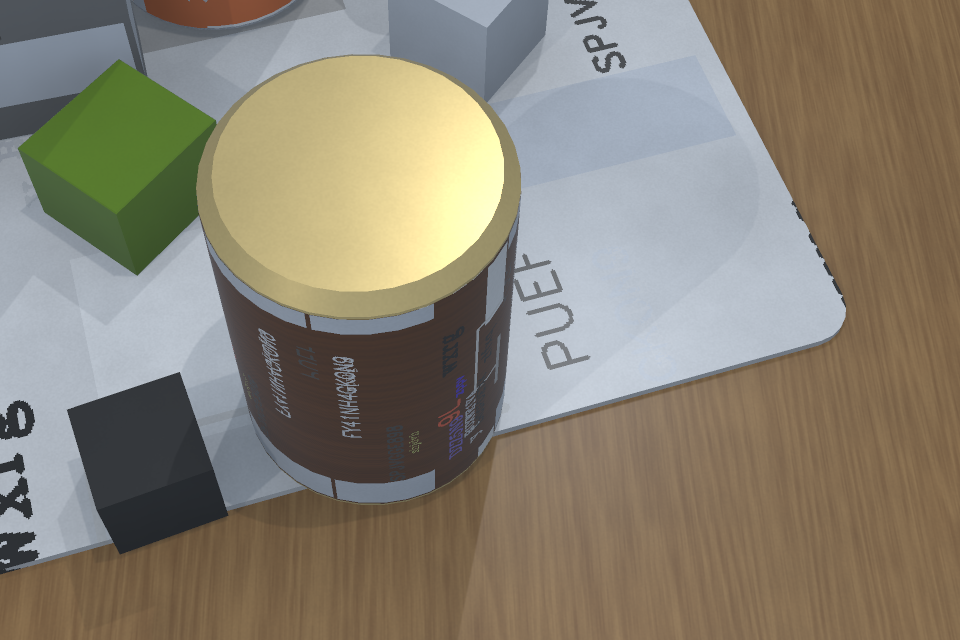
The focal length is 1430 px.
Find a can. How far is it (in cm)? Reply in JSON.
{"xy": [365, 270], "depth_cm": 30.8}
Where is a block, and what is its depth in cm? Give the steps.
Pixel: (121, 165)
Edges: (74, 231), (170, 91)
Apparent size = √((170 - 74)² + (231 - 91)²) = 170 px
True size ≈ 5.2 cm
Distance = focal length × true size / apparent size = 1430 × 5.2 / 170 = 43.7 cm
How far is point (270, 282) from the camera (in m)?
0.31
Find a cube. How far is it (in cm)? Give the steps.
Pixel: (147, 463)
Edges: (122, 391), (170, 536)
Apparent size = √((170 - 122)² + (536 - 391)²) = 153 px
True size ≈ 4.3 cm
Distance = focal length × true size / apparent size = 1430 × 4.3 / 153 = 40.2 cm
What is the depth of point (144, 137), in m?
0.42
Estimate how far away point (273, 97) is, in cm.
33.2
